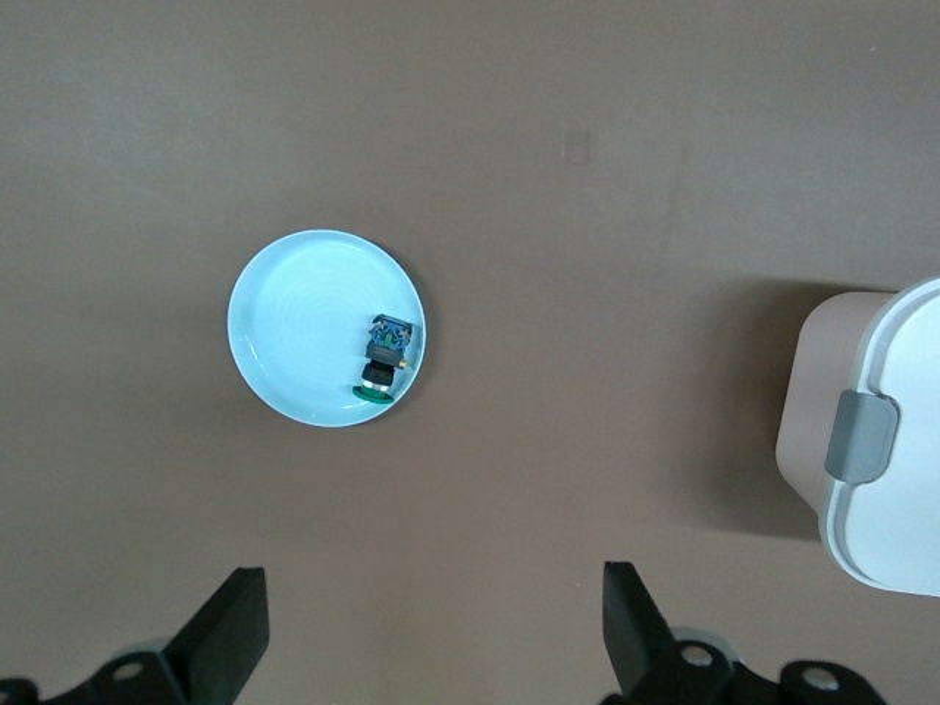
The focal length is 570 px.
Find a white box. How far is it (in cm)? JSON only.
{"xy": [890, 439], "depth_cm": 38.8}
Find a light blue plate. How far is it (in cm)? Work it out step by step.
Location: (288, 332)
Edge pixels: (228, 328), (425, 328)
Size in pixels = 425 - 228 = 197 px
Physical size ≈ 18.2 cm
Depth = focal length × physical size / size in pixels = 570 × 18.2 / 197 = 52.7 cm
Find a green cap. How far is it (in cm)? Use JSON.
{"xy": [385, 357], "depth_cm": 51.1}
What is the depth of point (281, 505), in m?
0.578
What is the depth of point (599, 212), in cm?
51.0
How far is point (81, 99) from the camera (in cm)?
50.4
